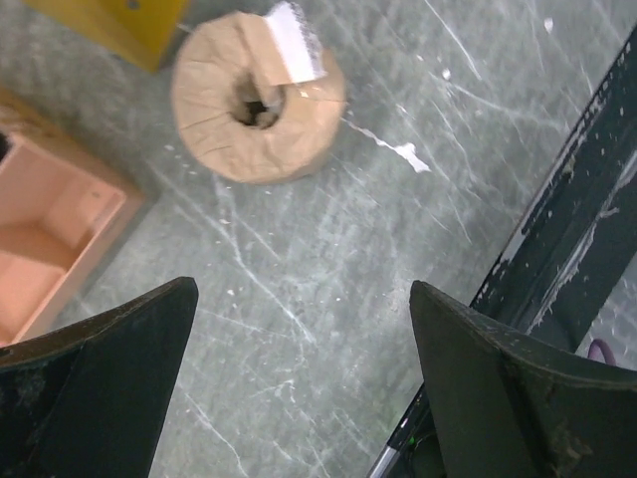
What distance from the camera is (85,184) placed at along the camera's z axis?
0.351 meters

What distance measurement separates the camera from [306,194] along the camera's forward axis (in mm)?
365

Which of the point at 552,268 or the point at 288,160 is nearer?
the point at 288,160

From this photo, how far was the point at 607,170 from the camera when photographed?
0.374 meters

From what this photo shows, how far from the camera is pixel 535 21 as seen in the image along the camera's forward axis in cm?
35.8

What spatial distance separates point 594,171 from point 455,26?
19.4 cm

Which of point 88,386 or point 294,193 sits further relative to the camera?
point 294,193

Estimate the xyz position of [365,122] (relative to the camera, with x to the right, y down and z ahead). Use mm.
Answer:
(45, -110, 361)

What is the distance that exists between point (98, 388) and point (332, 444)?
359 millimetres

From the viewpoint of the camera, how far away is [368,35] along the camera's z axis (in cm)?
35.3

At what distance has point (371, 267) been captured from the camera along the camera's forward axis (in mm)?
375

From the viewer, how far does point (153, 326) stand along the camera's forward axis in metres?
0.112

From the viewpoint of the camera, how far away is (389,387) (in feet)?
1.277

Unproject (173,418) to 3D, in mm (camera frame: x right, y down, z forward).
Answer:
(-142, 174, 381)

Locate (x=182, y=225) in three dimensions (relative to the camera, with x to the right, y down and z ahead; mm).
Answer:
(-125, -15, 362)

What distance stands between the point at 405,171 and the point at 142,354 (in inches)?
12.12

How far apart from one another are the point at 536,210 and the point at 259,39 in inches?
11.95

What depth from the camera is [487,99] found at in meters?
0.364

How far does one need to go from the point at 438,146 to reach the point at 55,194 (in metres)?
0.350

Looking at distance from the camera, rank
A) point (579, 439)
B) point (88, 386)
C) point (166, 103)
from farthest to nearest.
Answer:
point (166, 103), point (88, 386), point (579, 439)

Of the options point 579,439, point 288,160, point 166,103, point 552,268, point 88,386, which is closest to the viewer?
point 579,439

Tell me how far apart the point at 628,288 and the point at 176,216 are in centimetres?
44.8
